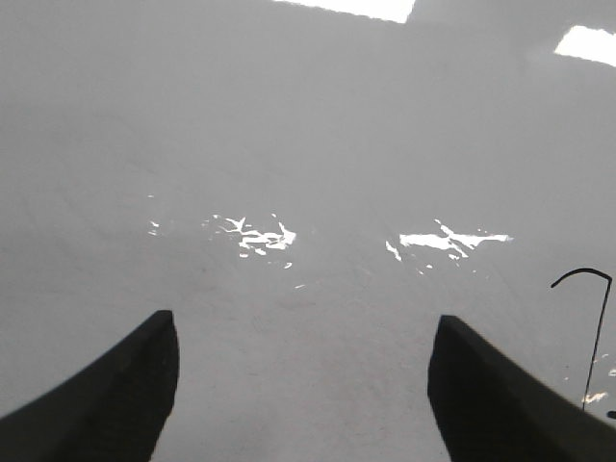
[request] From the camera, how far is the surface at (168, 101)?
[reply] 20.9 centimeters
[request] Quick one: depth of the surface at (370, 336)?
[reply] 25.3 centimeters
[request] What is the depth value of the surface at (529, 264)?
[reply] 29.0 centimeters
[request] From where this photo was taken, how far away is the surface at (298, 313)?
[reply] 23.8 centimeters
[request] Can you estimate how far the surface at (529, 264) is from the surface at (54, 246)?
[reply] 25.7 centimeters
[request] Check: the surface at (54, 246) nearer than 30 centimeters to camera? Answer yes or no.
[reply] yes
